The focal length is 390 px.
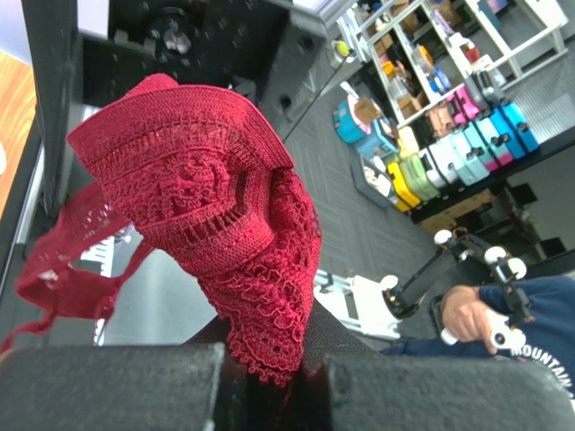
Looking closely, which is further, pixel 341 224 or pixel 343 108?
pixel 343 108

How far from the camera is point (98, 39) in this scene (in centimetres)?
19.8

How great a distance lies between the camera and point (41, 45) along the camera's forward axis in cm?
16.8

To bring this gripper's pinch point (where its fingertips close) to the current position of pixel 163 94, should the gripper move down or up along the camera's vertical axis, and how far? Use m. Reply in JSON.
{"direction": "up", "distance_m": 0.046}

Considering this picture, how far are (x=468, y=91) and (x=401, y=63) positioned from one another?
0.90 metres

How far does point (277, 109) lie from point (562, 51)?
462.8 cm

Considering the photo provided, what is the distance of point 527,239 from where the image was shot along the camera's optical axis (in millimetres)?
4018

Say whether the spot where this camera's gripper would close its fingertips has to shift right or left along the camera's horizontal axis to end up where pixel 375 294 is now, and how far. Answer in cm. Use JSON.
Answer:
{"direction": "right", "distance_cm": 23.1}

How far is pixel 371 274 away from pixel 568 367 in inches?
86.47

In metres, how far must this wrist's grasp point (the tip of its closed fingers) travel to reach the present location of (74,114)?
0.14

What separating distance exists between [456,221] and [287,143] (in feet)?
8.22

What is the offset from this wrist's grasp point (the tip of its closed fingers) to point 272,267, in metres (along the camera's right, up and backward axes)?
(0.000, 0.009, 0.065)

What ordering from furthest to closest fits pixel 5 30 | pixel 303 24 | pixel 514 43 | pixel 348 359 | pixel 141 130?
1. pixel 514 43
2. pixel 5 30
3. pixel 303 24
4. pixel 141 130
5. pixel 348 359

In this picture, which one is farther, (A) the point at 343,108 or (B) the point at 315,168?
(A) the point at 343,108

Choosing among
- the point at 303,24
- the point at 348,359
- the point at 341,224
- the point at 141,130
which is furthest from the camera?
the point at 341,224

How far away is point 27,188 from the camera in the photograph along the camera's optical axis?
0.55 m

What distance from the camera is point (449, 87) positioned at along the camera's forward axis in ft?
13.60

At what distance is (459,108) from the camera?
12.722 ft

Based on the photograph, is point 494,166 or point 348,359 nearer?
point 348,359

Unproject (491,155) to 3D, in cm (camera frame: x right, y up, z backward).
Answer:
(190.2, 55.6, -365.3)

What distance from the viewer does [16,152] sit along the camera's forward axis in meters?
0.56

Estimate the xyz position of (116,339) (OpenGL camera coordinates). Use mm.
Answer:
(-242, -176, -540)

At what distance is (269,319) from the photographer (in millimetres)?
80

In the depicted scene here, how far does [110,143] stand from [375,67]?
4802mm

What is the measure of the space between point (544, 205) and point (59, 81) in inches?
179.37

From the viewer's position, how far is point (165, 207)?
79 mm

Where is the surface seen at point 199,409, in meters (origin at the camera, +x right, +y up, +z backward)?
(-0.007, -0.015, -0.030)
